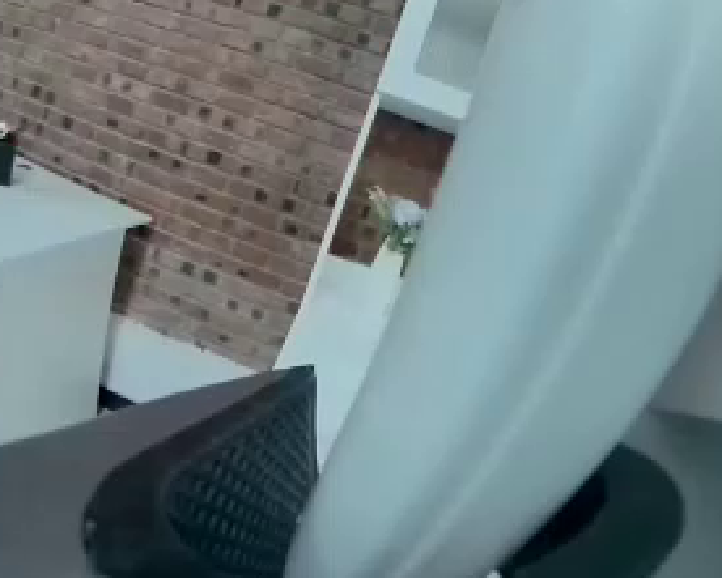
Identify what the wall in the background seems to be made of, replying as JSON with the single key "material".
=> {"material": "brick"}
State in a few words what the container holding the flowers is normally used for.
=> Holding and displaying flowers
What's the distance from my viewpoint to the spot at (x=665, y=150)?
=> Around 38mm.
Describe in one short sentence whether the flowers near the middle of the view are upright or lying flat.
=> The flowers are standing upright.
